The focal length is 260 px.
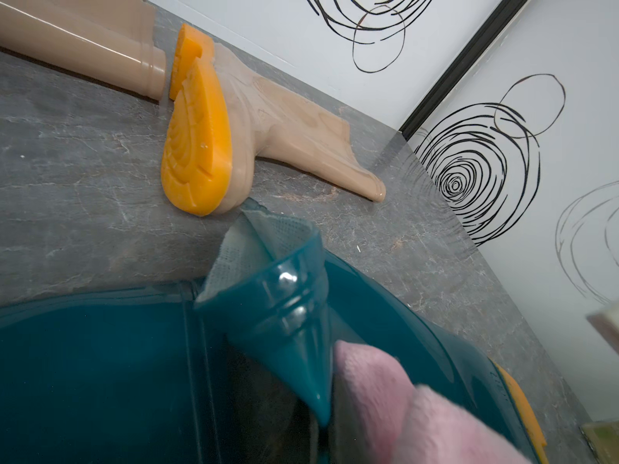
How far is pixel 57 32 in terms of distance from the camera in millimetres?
207

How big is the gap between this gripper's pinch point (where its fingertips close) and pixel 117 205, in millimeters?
183

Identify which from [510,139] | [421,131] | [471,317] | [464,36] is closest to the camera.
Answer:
[471,317]

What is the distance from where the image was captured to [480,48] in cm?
57.6

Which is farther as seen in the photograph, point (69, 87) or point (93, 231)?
point (69, 87)

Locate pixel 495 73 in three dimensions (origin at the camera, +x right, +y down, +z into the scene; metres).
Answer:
(0.418, -0.332, 0.560)

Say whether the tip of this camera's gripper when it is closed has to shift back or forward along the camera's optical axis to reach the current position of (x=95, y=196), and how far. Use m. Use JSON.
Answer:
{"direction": "forward", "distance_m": 0.092}

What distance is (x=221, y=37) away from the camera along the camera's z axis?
472 mm

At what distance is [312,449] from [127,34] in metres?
0.377

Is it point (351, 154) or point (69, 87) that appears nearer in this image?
point (69, 87)

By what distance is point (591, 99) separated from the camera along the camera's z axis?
1.387 ft

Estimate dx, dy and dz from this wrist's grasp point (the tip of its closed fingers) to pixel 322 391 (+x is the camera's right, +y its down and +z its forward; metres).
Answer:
(-0.002, -0.011, -0.024)

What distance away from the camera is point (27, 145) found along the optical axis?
7.25 inches

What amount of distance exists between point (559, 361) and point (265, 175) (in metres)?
0.570

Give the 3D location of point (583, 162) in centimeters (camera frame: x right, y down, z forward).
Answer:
(47.6, -11.3, 42.4)

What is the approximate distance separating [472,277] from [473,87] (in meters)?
0.450

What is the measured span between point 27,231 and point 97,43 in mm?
155

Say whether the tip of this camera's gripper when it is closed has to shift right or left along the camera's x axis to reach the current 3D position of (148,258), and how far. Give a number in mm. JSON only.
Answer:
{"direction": "left", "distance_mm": 112}

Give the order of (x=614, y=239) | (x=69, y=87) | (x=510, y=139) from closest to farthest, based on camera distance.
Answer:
(x=69, y=87)
(x=614, y=239)
(x=510, y=139)

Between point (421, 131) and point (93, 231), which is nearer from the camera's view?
point (93, 231)

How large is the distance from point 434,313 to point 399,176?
27.1 centimetres

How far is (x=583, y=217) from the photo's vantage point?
0.417 m

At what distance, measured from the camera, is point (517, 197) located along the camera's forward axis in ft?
1.644

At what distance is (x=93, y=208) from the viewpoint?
181 mm

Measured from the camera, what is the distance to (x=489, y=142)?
0.555 meters

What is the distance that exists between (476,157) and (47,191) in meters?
0.694

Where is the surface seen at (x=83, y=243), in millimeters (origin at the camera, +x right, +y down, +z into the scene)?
(-137, 6, 166)
